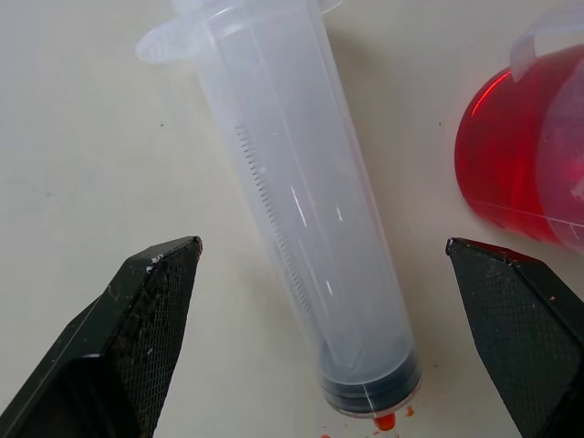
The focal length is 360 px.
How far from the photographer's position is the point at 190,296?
9.3 centimetres

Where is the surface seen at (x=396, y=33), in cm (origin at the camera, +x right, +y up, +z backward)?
(3.8, 6.8, -12.8)

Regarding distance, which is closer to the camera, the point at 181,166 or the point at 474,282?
the point at 474,282

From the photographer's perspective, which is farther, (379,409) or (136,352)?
(379,409)

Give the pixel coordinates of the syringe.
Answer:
(301,210)

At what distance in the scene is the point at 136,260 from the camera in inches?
2.91

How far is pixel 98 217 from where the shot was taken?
5.04 inches

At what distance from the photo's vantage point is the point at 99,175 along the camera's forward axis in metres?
0.126

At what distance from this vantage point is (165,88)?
121mm

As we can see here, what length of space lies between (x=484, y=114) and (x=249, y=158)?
83 millimetres

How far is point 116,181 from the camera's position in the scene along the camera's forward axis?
0.415 feet

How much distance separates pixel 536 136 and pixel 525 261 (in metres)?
0.046

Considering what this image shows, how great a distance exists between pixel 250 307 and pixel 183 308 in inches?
1.91

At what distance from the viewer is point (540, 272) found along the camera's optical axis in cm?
7.1

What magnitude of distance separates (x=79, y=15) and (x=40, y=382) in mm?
114

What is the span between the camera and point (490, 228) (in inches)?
5.99

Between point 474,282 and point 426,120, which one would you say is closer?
point 474,282

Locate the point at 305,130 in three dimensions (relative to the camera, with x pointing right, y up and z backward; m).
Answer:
(0.004, 0.027, -0.106)
